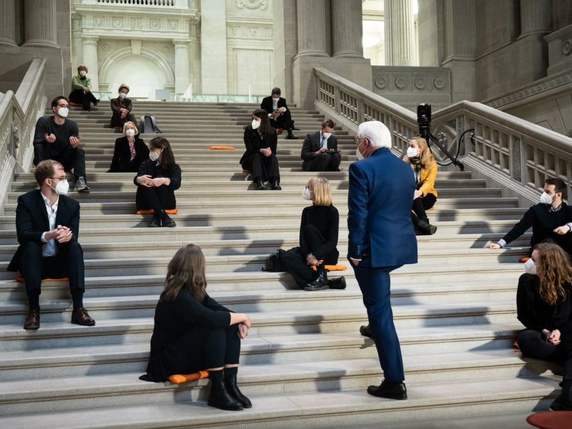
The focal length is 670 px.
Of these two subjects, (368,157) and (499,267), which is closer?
(368,157)

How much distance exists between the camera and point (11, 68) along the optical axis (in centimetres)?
1404

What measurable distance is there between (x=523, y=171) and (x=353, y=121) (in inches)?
188

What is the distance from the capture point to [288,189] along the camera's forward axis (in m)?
9.31

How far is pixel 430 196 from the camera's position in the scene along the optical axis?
8623mm

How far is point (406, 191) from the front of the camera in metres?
4.67

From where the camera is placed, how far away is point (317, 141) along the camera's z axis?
10.3 m

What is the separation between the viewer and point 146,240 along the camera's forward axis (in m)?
7.49

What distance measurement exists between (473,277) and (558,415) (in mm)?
3414

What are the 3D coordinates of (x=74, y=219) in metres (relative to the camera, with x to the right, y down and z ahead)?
(-1.89, 0.05, 6.01)

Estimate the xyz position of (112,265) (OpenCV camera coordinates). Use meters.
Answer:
(-1.74, 0.51, 6.76)

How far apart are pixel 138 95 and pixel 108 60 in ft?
6.35

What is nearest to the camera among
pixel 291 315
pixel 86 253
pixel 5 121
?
pixel 291 315

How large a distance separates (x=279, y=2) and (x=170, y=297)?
1317 cm

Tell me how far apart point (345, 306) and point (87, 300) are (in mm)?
2345

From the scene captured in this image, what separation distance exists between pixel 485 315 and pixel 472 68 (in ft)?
41.6

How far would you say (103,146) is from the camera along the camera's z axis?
11.3 m

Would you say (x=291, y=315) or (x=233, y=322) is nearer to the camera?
(x=233, y=322)

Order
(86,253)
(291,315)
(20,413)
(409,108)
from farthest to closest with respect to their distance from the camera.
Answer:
(409,108) > (86,253) > (291,315) > (20,413)

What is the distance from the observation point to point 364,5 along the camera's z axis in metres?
34.6

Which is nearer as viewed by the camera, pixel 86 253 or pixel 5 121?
pixel 86 253

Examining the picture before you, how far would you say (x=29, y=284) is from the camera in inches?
216

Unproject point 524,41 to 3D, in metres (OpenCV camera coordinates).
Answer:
(5.44, -3.94, 15.40)
